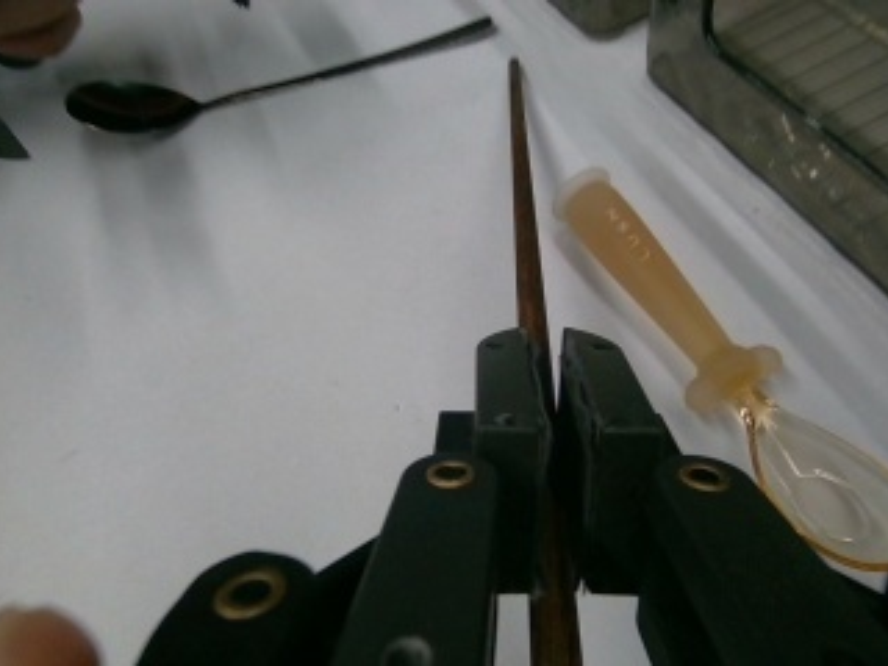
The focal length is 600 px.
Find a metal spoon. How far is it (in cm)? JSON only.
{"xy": [126, 106], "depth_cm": 25.6}
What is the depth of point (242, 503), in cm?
17.1
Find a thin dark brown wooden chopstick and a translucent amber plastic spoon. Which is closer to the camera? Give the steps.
Thin dark brown wooden chopstick: at (550, 600), depth ~ 8.0 cm
Translucent amber plastic spoon: at (853, 506), depth ~ 13.9 cm
Comparison: 8.0 < 13.9
Closer to the camera: thin dark brown wooden chopstick
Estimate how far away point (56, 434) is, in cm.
19.5
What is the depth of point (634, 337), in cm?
17.2
